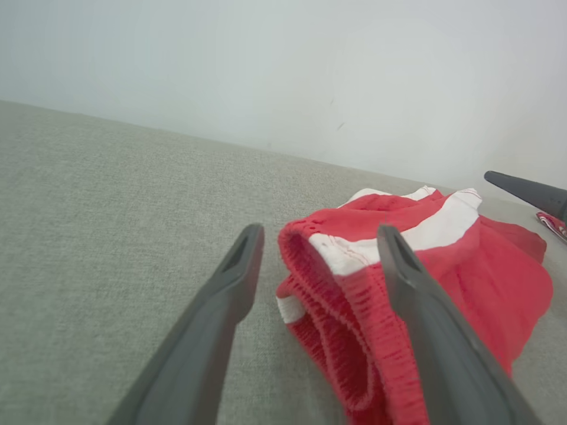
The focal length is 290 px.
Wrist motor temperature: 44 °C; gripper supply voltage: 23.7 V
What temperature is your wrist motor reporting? My wrist motor is reporting 44 °C.
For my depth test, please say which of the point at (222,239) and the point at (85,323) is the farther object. The point at (222,239).
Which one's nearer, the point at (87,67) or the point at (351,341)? The point at (351,341).
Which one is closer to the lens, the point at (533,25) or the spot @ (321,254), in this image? The spot @ (321,254).
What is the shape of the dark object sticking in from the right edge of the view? Long and tapering to a rounded tip
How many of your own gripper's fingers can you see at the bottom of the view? Two
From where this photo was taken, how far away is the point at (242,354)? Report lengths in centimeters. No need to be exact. 14 centimetres.
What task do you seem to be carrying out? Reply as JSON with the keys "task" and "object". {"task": "handling or folding cloth", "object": "red and white fabric item"}
